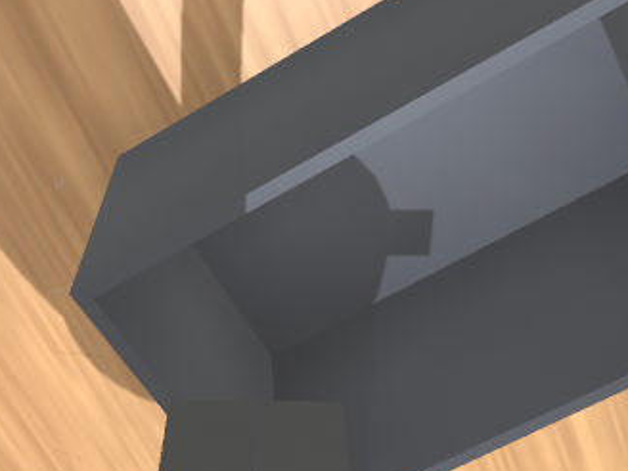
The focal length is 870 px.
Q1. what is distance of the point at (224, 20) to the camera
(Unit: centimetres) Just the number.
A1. 23.2

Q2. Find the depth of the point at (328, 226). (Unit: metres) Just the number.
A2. 0.258

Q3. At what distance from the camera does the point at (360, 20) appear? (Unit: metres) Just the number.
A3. 0.228

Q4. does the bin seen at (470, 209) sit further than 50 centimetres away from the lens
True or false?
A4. false

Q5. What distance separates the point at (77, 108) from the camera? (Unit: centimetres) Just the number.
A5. 23.9

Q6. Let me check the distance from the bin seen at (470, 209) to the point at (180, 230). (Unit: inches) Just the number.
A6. 4.5

